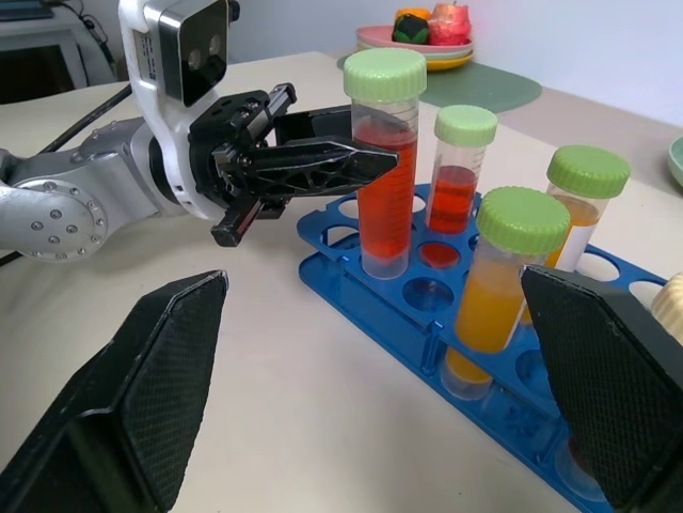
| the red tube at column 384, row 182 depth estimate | 0.20 m. |
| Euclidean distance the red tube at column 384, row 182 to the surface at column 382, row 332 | 0.09 m. |
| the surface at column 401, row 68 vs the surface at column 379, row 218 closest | The surface at column 401, row 68. |
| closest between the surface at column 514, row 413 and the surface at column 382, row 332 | The surface at column 514, row 413. |
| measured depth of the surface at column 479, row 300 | 0.19 m. |
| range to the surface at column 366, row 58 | 0.18 m. |
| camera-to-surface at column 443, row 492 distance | 0.19 m. |
